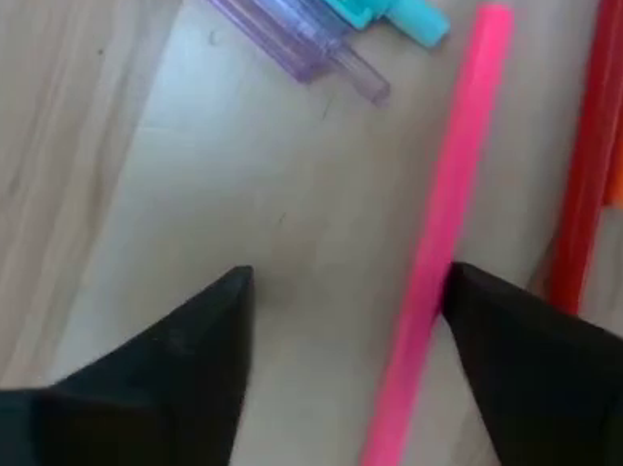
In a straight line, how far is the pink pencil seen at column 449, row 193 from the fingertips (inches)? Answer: Measured from the fingertips, the pink pencil seen at column 449, row 193 is 1.2 in away.
